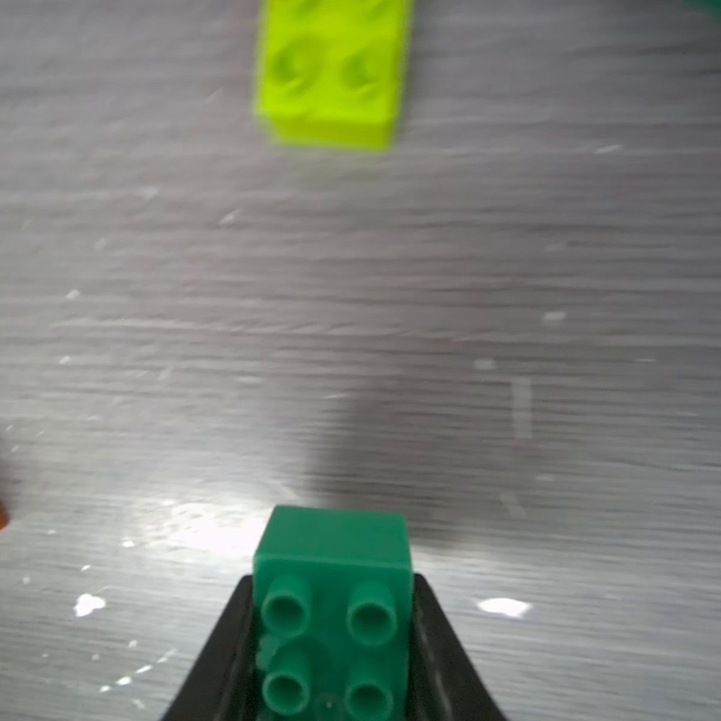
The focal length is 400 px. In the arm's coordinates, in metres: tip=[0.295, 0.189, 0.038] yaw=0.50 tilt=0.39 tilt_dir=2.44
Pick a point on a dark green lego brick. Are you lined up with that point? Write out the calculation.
Dark green lego brick: pixel (332, 543)
Going straight down, the gripper lands at: (337, 593)
Offset right in the picture: about 0.001 m
Offset up in the picture: about 0.019 m
Picture right, in the arm's axes = (cos(yaw), sin(yaw)) = (cos(0.50), sin(0.50)) = (0.878, 0.479)
Picture up, in the arm's axes = (-sin(yaw), cos(yaw)) = (-0.479, 0.878)
Move = offset right * picture right + offset up * picture up = 0.001 * (0.878, 0.479) + 0.019 * (-0.479, 0.878) = (-0.008, 0.017) m
Target = tip + move = (0.295, 0.189) + (-0.008, 0.017) = (0.287, 0.206) m
Length of the move = sqrt((-0.008)^2 + 0.017^2) = 0.019 m
Lined up (within 0.02 m)? 0.019 < 0.02, so yes
